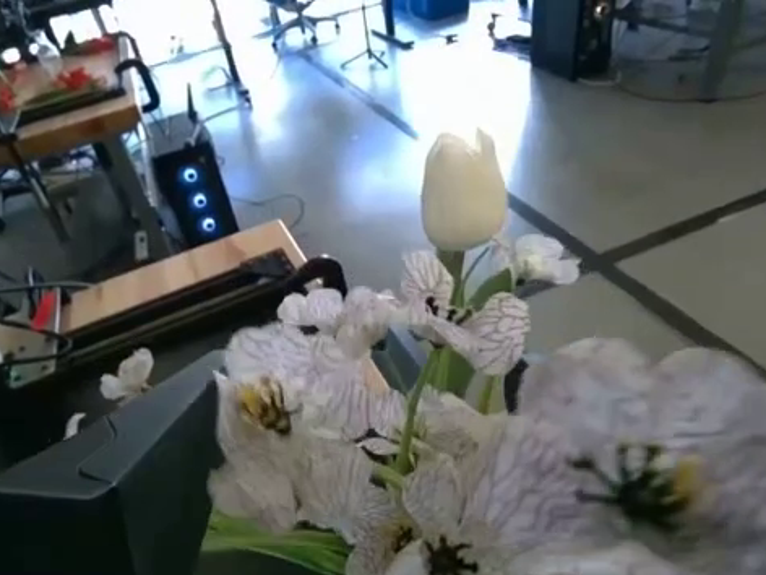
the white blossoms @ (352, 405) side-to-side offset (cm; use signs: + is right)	-0.6
